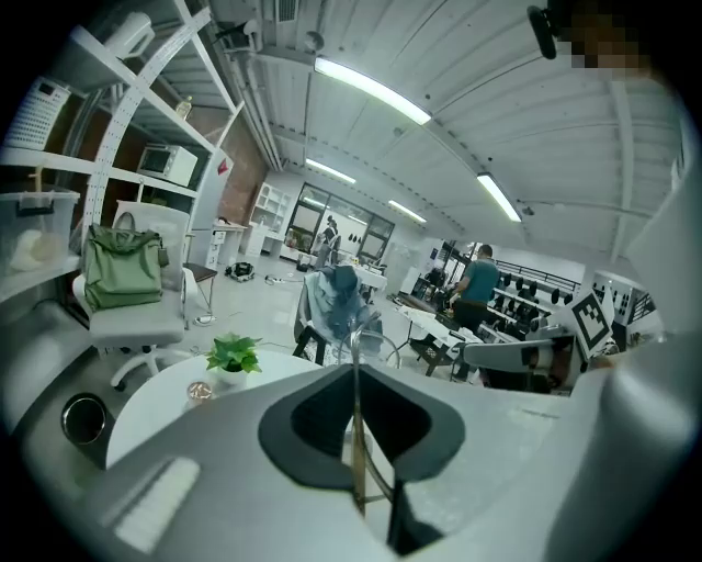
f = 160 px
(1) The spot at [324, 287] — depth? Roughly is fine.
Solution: 90cm
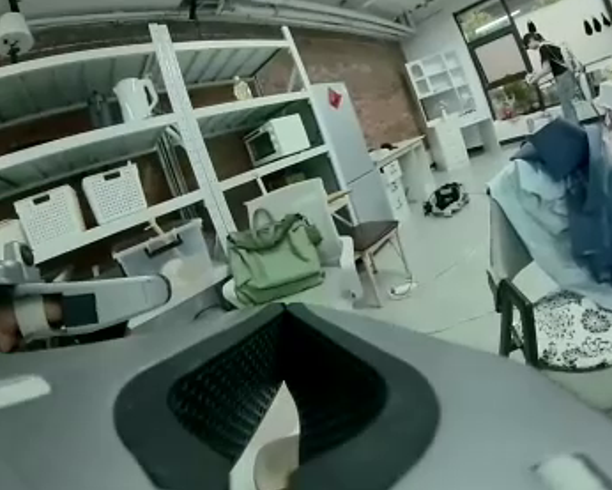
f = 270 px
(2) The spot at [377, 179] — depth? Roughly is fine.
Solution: 235cm
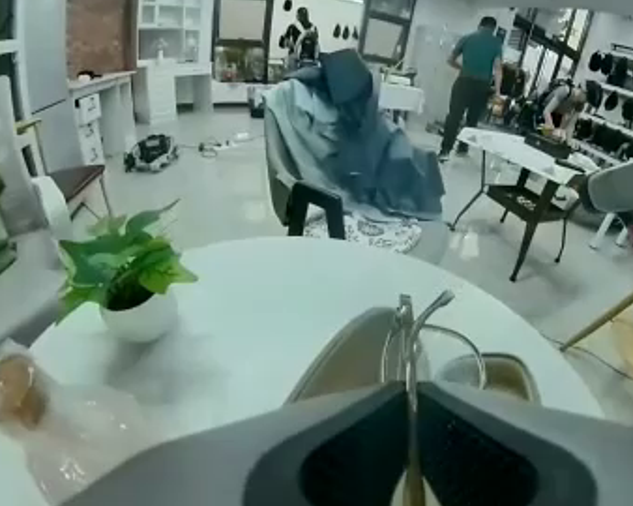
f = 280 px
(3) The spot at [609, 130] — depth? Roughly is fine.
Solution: 183cm
